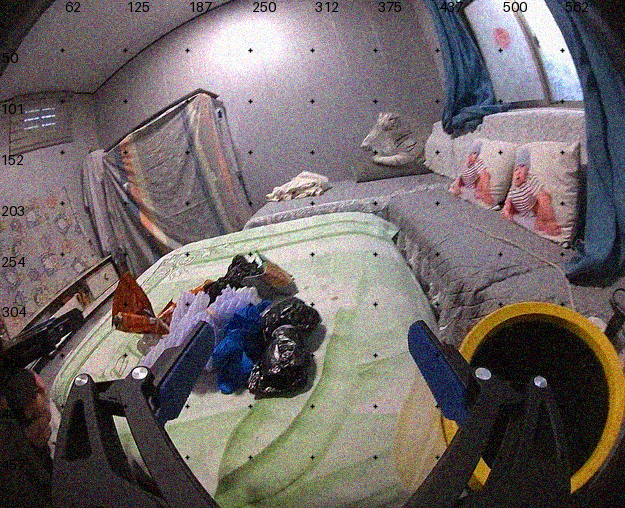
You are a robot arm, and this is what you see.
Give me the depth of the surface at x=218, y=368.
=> 24.9 cm.
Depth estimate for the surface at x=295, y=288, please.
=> 38.2 cm.
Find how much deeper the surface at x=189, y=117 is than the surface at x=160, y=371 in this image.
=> 157.1 cm.
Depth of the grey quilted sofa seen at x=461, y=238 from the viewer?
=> 66.1 cm.
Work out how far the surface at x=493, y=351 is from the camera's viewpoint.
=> 22.0 cm.
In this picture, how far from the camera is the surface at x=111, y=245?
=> 221.3 cm.
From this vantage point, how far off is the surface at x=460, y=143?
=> 133.2 cm.
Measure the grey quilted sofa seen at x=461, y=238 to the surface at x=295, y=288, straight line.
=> 58.4 cm.
